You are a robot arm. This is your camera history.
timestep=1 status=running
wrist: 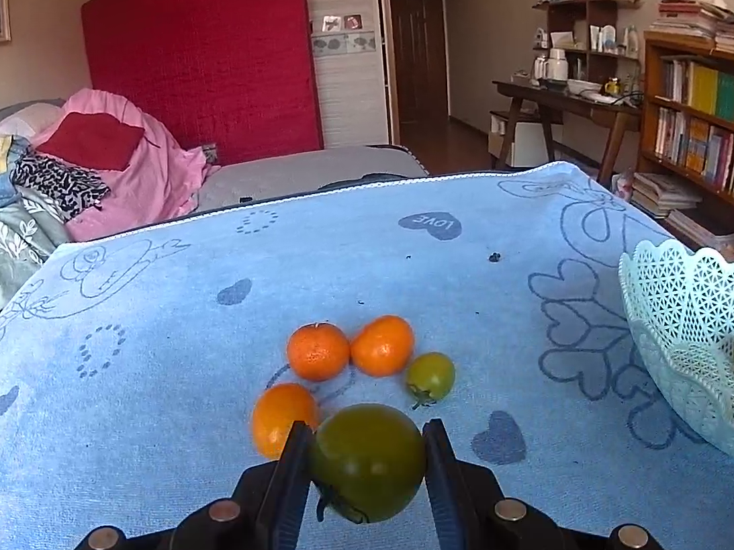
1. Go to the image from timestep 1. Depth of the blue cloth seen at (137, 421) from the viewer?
23.4 cm
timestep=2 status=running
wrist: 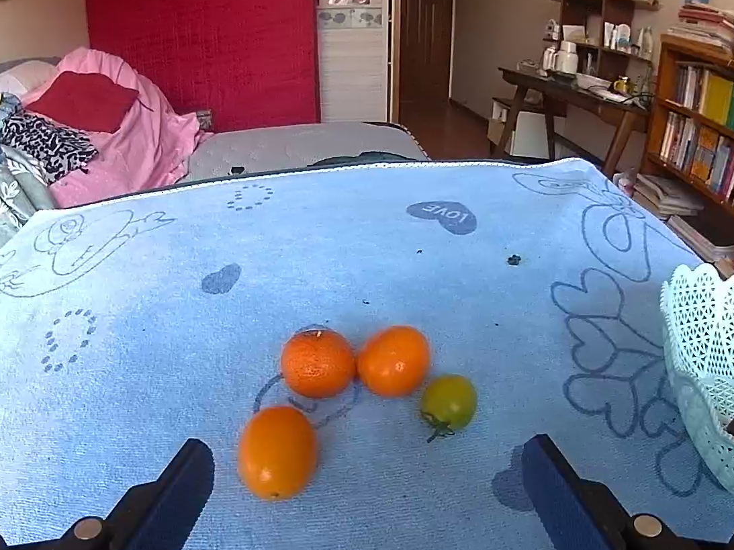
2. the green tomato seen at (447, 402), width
3.0 cm
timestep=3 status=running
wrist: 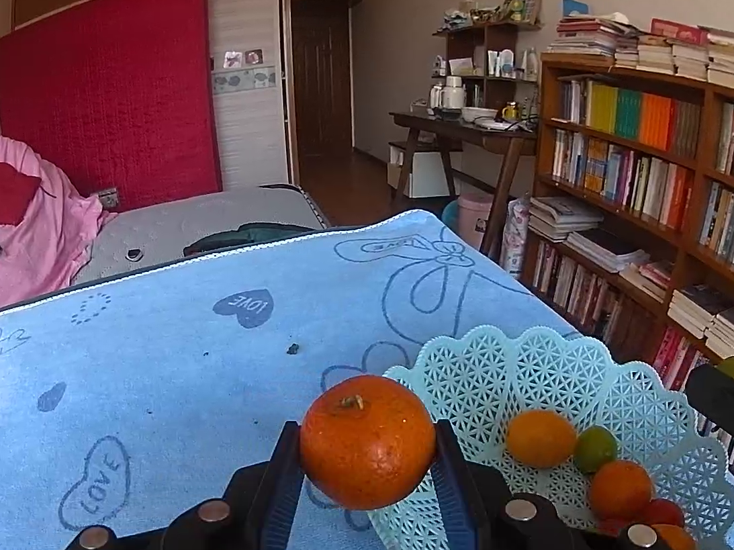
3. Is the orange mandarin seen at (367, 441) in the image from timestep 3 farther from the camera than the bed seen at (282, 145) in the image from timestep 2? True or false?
false
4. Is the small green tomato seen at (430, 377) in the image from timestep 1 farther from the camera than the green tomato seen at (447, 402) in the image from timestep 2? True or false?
true
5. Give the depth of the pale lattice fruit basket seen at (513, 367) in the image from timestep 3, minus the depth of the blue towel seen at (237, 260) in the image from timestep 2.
-5.6 cm
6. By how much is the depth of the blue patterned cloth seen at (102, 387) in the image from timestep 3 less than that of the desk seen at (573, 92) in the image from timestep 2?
121.7 cm
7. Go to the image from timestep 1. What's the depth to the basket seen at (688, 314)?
25.0 cm
